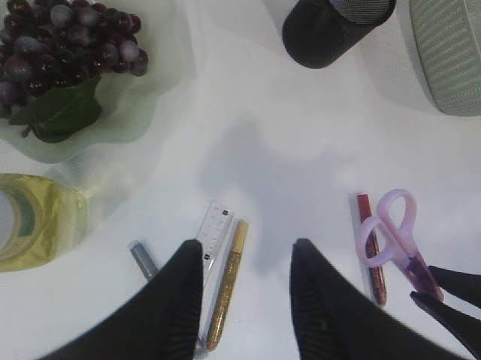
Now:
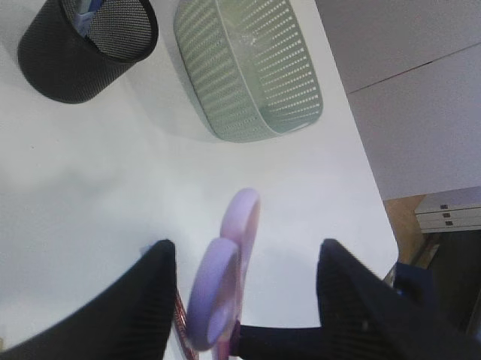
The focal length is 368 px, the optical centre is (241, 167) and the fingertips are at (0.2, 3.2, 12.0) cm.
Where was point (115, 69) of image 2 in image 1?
[356, 35]
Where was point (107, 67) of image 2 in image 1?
[349, 34]
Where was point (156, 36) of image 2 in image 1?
[394, 2]
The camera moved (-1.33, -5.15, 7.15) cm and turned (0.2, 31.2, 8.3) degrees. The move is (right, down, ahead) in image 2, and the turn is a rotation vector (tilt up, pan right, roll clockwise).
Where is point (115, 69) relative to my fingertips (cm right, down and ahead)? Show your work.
In image 1: (356, 35)
Lens distortion: small
Corrected for the turn = (356, 35) rotated by (-0.2, -31.2, -8.3) degrees = (131, 37)
Disparity in y = 37 - 69 = -32 px
Pixels from centre = 37 - 167 = -130 px
Depth = (focal length × move down - pixels from centre × move ahead) / disparity = (368 × (-5.15) - (-130) × 7.15) / (-32) = (-1895.2 - (-929.5)) / (-32) = -965.7 / (-32) = 30.2 cm
Right of the camera = (x - centre x) × depth / focal length = (115 - 241) × 30.2 / 368 = -10.3 cm
Down from the camera = (y - centre y) × depth / focal length = (69 - 167) × 30.2 / 368 = -8.0 cm
Offset = (right, down, depth) - fingertips = (-10.3, -8.0, 30.2) - (0.2, 3.2, 12.0) = (-10.5, -11.2, 18.2) cm
Between the fingers? no
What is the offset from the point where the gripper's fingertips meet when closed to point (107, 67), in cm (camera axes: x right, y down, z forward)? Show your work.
In image 1: (349, 34)
Lens distortion: small
Corrected for the turn = (349, 34) rotated by (-0.2, -31.2, -8.3) degrees = (123, 35)
Disparity in y = 35 - 67 = -32 px
Pixels from centre = 35 - 167 = -132 px
Depth = (focal length × move down - pixels from centre × move ahead) / disparity = (368 × (-5.15) - (-132) × 7.15) / (-32) = (-1895.2 - (-943.8)) / (-32) = -951.4 / (-32) = 29.7 cm
Right of the camera = (x - centre x) × depth / focal length = (107 - 241) × 29.7 / 368 = -10.8 cm
Down from the camera = (y - centre y) × depth / focal length = (67 - 167) × 29.7 / 368 = -8.1 cm
Offset = (right, down, depth) - fingertips = (-10.8, -8.1, 29.7) - (0.2, 3.2, 12.0) = (-11.0, -11.3, 17.7) cm
Between the fingers? no
